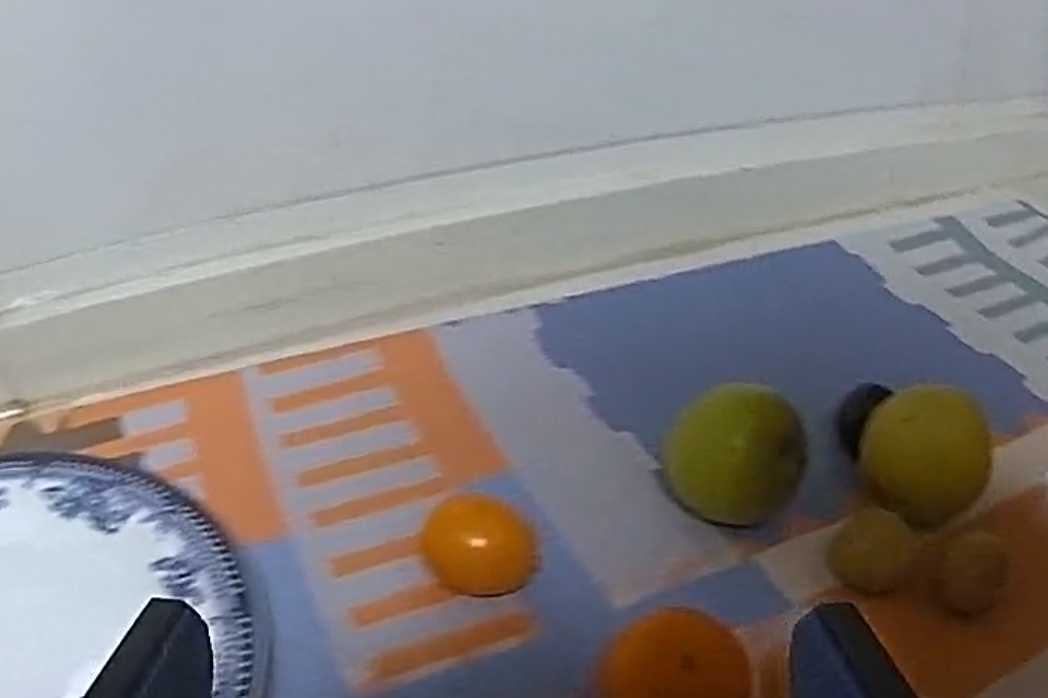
Q1. Does the green apple at [733, 452] measure over 2 centimeters across? Write 1 for yes and 0 for no.
A1. 1

Q2. Against the green apple at [733, 452], is the yellow-green apple at [925, 452] positioned right or left in this shot?
A2. right

